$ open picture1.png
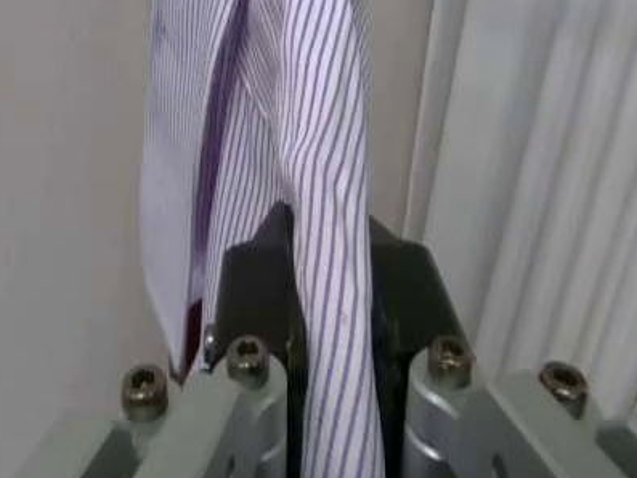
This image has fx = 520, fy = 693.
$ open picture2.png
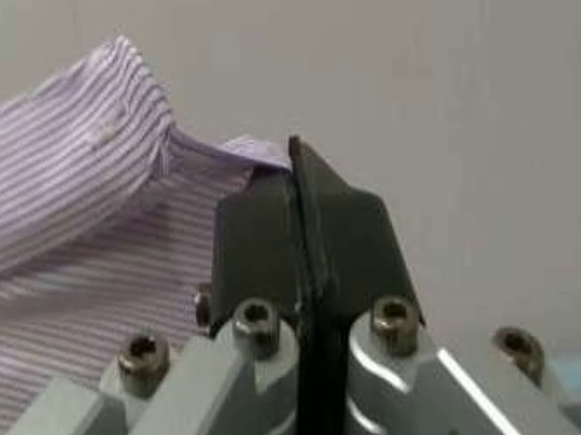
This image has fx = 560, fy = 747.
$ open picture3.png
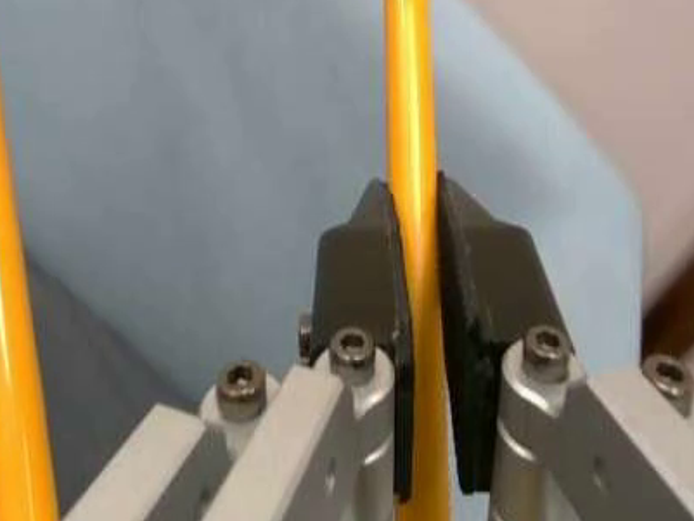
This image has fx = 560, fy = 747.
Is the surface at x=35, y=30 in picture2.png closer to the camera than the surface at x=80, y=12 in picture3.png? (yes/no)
No
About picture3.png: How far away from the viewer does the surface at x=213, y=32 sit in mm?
Around 473 mm
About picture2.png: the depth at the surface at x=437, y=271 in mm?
Around 549 mm
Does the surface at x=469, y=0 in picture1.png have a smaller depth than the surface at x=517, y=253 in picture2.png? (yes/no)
No
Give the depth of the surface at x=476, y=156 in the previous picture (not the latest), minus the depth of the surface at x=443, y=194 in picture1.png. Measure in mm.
-167 mm
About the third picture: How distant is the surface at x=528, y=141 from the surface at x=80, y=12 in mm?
Around 405 mm
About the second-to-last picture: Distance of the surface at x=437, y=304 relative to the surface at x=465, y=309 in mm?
Around 25 mm
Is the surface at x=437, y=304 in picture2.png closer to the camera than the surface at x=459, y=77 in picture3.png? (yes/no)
No
